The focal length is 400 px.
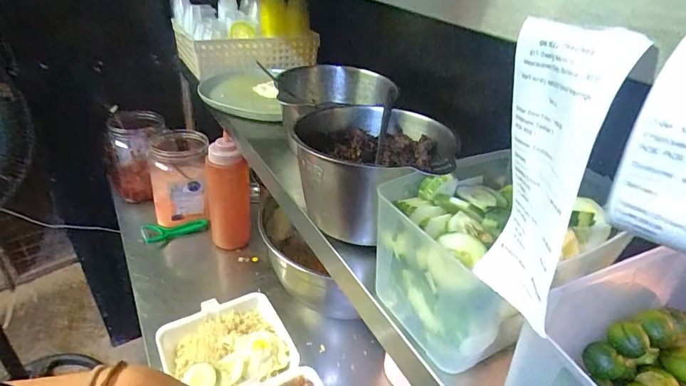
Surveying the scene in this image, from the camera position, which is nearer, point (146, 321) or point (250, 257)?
point (146, 321)

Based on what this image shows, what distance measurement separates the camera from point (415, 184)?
1.126 feet

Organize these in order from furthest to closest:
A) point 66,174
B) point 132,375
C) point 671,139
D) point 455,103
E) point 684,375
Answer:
point 66,174
point 455,103
point 132,375
point 684,375
point 671,139

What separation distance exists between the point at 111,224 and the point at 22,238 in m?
0.823

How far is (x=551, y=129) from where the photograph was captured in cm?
17.8

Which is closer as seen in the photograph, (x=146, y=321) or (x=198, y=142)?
(x=146, y=321)

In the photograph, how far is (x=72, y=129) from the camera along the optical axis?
2.866 ft

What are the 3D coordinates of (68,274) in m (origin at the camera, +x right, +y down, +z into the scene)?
(-1.080, 0.321, 1.583)

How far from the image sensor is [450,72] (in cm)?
67.4

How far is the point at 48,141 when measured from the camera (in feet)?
2.983

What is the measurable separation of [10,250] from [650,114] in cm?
196.9

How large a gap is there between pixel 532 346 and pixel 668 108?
0.150m

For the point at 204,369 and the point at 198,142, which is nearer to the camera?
the point at 204,369

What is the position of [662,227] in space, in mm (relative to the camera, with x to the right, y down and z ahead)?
(113, 12, 143)

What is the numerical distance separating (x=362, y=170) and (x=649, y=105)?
224mm

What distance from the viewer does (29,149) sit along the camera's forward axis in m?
0.919

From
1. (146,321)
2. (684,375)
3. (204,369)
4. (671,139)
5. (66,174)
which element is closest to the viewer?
(671,139)

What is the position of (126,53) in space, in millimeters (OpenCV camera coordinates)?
(-505, -326, 937)

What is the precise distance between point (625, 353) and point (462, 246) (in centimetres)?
14.2

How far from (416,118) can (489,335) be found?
0.270 m

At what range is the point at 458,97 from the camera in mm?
756

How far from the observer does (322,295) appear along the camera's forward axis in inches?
24.36

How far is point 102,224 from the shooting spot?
1.025 m
